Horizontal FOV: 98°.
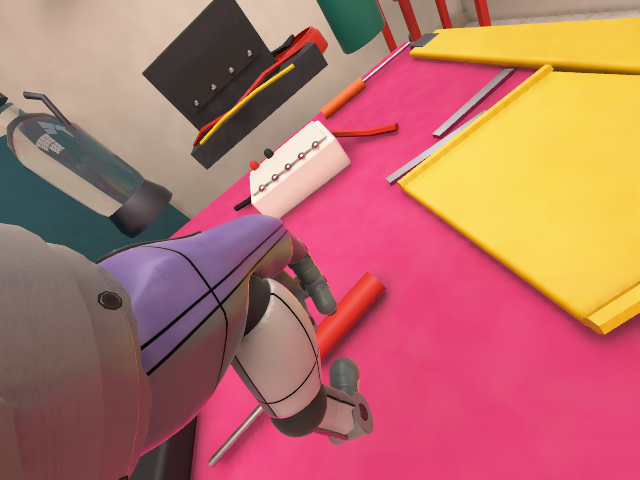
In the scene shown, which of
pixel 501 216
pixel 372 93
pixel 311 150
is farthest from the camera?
pixel 372 93

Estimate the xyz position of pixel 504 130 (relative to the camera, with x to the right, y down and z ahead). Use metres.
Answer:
(0.249, -0.148, 0.375)

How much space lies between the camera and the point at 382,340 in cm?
31.2

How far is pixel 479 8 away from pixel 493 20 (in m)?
0.829

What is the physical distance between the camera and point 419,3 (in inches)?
87.84

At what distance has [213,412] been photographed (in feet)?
1.291

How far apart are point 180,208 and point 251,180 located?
8.012 ft

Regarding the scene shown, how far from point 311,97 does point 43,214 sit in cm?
203.9

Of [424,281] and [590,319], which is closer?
[590,319]

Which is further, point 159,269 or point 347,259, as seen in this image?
point 347,259

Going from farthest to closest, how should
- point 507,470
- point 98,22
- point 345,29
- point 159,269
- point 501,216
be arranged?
point 98,22
point 345,29
point 501,216
point 507,470
point 159,269

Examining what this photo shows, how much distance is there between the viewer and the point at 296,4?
2.060 metres

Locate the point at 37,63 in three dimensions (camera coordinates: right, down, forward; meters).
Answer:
(-1.955, -1.221, 1.923)

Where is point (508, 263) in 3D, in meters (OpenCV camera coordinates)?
(0.184, 0.023, 0.271)

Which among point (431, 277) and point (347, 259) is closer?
point (431, 277)

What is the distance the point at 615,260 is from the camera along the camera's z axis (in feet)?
0.731

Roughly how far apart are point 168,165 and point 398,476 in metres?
2.810

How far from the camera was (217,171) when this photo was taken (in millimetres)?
2624

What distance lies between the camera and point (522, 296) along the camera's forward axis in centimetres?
25.9

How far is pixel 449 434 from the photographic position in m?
0.229

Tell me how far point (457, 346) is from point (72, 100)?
292.3 centimetres

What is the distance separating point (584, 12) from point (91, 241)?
3.132 m

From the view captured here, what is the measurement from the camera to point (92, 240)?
167.1 centimetres
